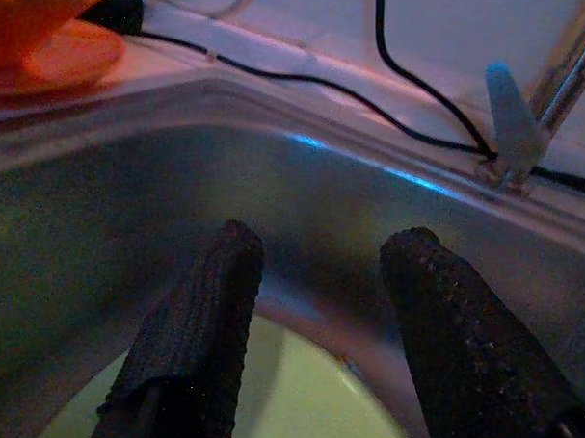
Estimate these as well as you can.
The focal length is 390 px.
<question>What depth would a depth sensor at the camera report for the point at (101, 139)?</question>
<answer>Roughly 225 millimeters</answer>
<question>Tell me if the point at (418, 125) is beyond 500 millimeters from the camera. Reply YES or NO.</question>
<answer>NO</answer>
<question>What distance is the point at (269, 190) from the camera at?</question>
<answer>Roughly 305 millimeters</answer>
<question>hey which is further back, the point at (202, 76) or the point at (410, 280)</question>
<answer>The point at (202, 76)</answer>
